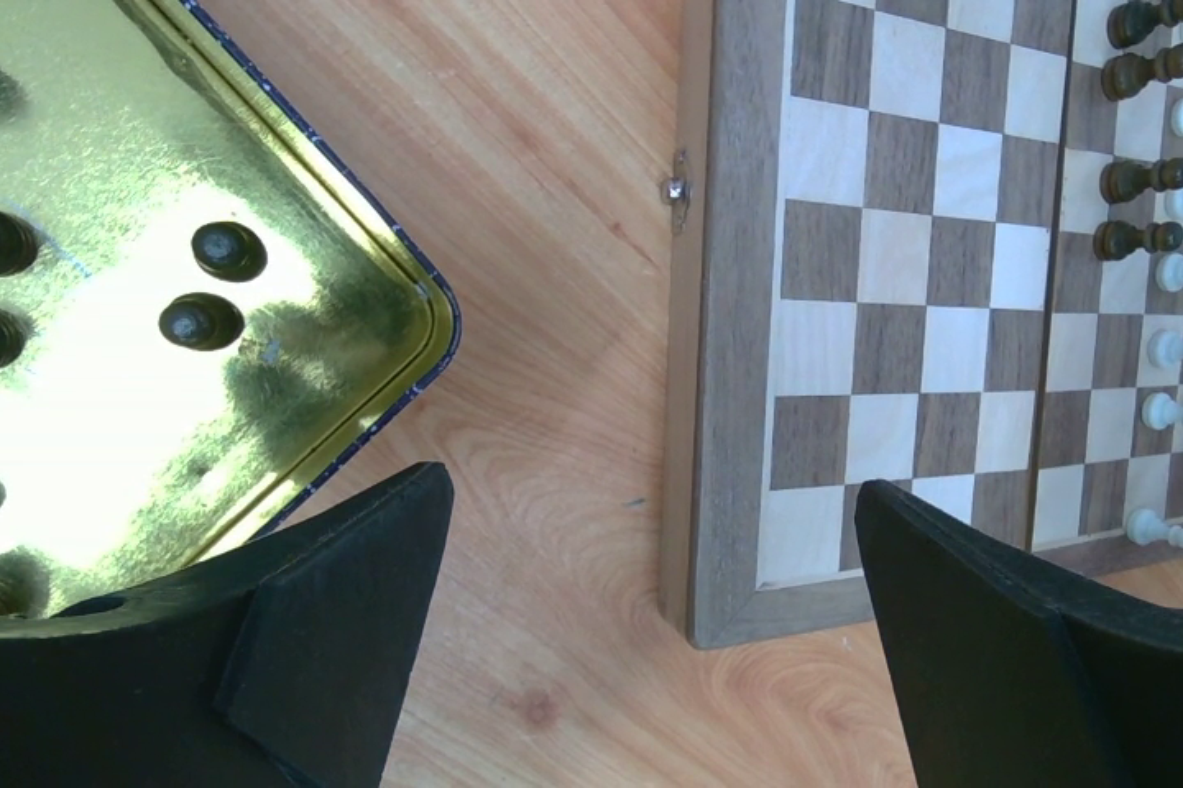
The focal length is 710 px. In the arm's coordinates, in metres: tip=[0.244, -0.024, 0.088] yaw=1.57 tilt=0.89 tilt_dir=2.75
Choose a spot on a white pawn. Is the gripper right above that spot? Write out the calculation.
White pawn: pixel (1146, 529)
Going straight down, the gripper lands at: (544, 440)
Offset right in the picture ≈ 0.254 m
Offset up in the picture ≈ -0.043 m
Picture right, in the arm's axes = (cos(yaw), sin(yaw)) = (cos(1.57), sin(1.57)) = (0.001, 1.000)
Picture up, in the arm's axes = (-sin(yaw), cos(yaw)) = (-1.000, 0.001)
Move = offset right × picture right + offset up × picture up = 0.254 × (0.001, 1.000) + (-0.043) × (-1.000, 0.001) = (0.043, 0.254) m
New position = tip + move = (0.244, -0.024) + (0.043, 0.254) = (0.287, 0.230) m
Length of the move = √(0.043² + 0.254²) = 0.258 m
Lined up (within 0.02 m)? 0.258 ≥ 0.02, so no
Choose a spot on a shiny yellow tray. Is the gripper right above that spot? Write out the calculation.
Shiny yellow tray: pixel (140, 447)
Going straight down, the gripper lands at: (544, 440)
Offset right in the picture ≈ -0.107 m
Offset up in the picture ≈ 0.002 m
Picture right, in the arm's axes = (cos(yaw), sin(yaw)) = (cos(1.57), sin(1.57)) = (0.001, 1.000)
Picture up, in the arm's axes = (-sin(yaw), cos(yaw)) = (-1.000, 0.001)
Move = offset right × picture right + offset up × picture up = -0.107 × (0.001, 1.000) + 0.002 × (-1.000, 0.001) = (-0.002, -0.107) m
New position = tip + move = (0.244, -0.024) + (-0.002, -0.107) = (0.242, -0.131) m
Length of the move = √((-0.002)² + (-0.107)²) = 0.107 m
Lined up (within 0.02 m)? 0.107 ≥ 0.02, so no
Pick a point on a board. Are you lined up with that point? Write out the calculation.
Board: pixel (909, 332)
Going straight down, the gripper lands at: (544, 440)
Offset right in the picture ≈ 0.120 m
Offset up in the picture ≈ 0.037 m
Picture right, in the arm's axes = (cos(yaw), sin(yaw)) = (cos(1.57), sin(1.57)) = (0.001, 1.000)
Picture up, in the arm's axes = (-sin(yaw), cos(yaw)) = (-1.000, 0.001)
Move = offset right × picture right + offset up × picture up = 0.120 × (0.001, 1.000) + 0.037 × (-1.000, 0.001) = (-0.037, 0.120) m
New position = tip + move = (0.244, -0.024) + (-0.037, 0.120) = (0.207, 0.096) m
Length of the move = √((-0.037)² + 0.120²) = 0.126 m
Lined up (within 0.02 m)? 0.126 ≥ 0.02, so no
